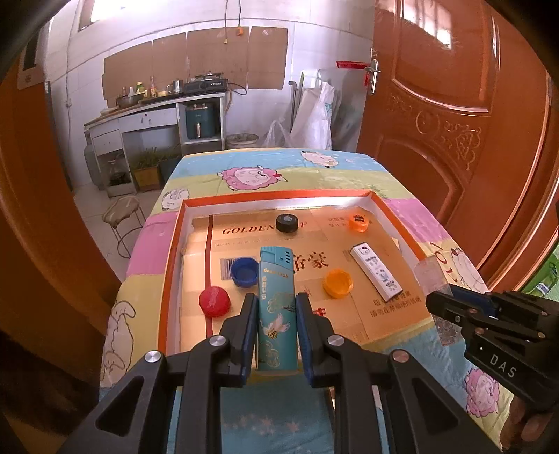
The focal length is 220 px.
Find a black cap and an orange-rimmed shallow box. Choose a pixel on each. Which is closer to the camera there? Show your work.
Black cap: pixel (287, 222), depth ≈ 27.7 cm
Orange-rimmed shallow box: pixel (175, 251), depth ≈ 22.2 cm
Compare the depths: 22.2 < 27.7
Closer: orange-rimmed shallow box
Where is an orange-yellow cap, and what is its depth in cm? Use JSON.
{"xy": [337, 282], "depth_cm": 21.5}
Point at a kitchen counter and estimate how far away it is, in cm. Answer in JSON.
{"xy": [157, 108], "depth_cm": 113.5}
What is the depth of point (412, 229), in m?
0.315
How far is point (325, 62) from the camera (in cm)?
145.5
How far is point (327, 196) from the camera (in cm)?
32.2
